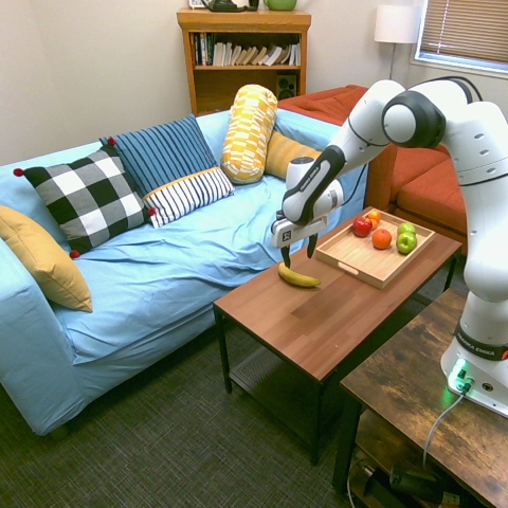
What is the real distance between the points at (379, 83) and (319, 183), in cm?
25.4
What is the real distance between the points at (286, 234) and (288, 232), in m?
0.009
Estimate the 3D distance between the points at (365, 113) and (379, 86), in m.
0.059
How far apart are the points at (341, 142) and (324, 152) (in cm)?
4.5
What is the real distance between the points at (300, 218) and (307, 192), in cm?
7.7
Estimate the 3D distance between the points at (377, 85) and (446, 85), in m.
0.138
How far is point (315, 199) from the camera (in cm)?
102.6
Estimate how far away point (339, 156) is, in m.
0.938
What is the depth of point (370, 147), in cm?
92.3
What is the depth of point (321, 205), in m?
1.082
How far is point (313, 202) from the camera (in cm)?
103.6
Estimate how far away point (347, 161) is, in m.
0.945
